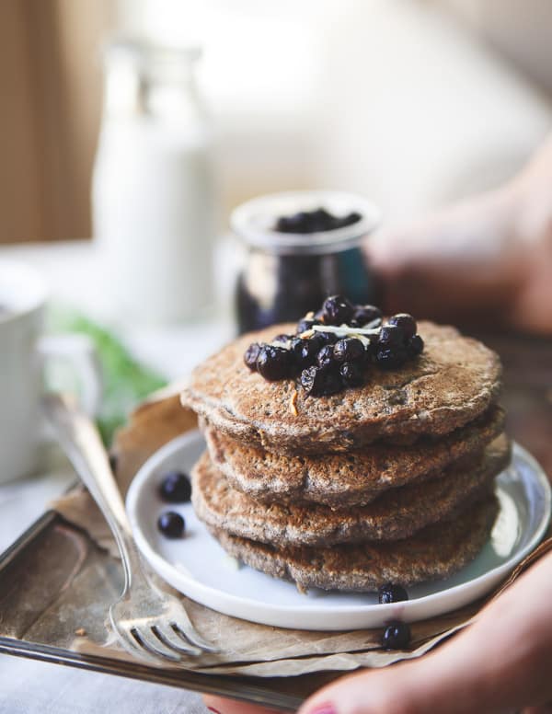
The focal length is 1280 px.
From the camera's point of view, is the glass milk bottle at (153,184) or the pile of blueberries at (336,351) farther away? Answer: The glass milk bottle.
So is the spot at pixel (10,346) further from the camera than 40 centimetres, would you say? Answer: Yes.
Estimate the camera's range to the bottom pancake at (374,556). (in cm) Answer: Approximately 47.1 centimetres.
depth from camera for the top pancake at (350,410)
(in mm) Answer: Approximately 459 millimetres.
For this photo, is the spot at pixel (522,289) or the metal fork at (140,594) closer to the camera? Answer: The metal fork at (140,594).
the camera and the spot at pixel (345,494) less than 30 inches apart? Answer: Yes.
